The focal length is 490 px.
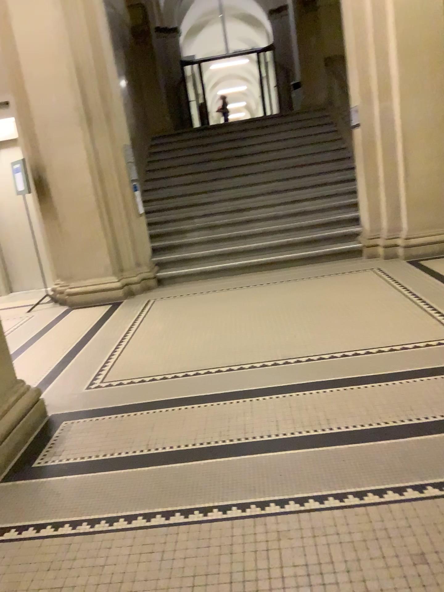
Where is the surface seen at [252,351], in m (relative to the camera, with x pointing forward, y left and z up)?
(3.71, -0.23, -0.47)

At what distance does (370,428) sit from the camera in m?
2.46

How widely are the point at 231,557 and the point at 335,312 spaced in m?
2.78

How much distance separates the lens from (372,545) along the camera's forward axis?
173cm

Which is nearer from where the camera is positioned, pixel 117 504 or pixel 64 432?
pixel 117 504

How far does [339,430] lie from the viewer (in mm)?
2482

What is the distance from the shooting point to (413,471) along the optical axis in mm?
2084

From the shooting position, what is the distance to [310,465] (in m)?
2.24

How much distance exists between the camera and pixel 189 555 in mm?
1819

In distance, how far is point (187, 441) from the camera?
260 centimetres

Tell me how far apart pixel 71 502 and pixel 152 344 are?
201cm

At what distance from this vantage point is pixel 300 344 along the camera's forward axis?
3.71 metres

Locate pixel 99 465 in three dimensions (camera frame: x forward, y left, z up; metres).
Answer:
(2.48, 0.61, -0.88)

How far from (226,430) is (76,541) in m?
0.96

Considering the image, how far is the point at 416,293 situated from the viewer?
4.43 m

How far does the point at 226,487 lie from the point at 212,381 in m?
1.17

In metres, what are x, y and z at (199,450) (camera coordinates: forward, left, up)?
(2.49, 0.11, -0.82)

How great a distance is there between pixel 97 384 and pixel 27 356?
117 centimetres

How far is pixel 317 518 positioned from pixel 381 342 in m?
1.86
